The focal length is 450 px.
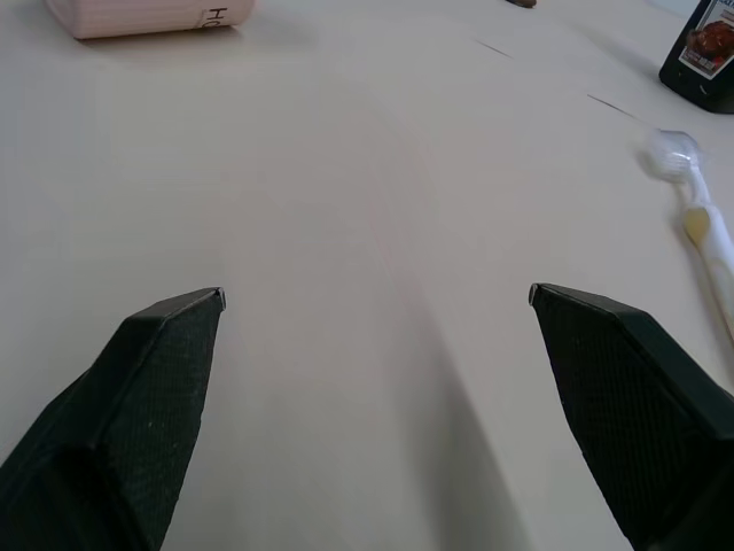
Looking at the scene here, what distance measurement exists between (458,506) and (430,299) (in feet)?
0.219

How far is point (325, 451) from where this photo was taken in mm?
115

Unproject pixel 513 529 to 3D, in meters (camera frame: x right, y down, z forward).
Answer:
(0.038, 0.064, 0.112)

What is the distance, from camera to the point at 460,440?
0.128 metres

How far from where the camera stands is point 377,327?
0.146 metres

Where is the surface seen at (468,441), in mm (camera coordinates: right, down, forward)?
(31, 47, 128)

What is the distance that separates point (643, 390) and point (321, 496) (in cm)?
7.5

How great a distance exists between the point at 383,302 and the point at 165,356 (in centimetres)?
9.0

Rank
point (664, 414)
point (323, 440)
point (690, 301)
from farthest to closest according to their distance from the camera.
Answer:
point (690, 301) → point (323, 440) → point (664, 414)

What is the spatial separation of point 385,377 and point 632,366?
78 millimetres

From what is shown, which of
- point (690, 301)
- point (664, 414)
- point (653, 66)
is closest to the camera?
point (664, 414)

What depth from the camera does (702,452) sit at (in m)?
0.055

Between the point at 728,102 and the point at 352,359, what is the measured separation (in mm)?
408

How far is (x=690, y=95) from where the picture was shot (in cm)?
36.8

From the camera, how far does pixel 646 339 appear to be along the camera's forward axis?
68mm

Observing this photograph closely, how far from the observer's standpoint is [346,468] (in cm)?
11.4

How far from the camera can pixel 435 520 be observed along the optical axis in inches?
4.39

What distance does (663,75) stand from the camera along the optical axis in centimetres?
38.4

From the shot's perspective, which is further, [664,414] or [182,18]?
[182,18]

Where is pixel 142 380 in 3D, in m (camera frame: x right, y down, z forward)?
(-0.031, 0.015, 0.064)

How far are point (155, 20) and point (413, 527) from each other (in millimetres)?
256

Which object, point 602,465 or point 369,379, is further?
point 369,379

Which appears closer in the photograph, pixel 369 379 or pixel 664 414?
pixel 664 414
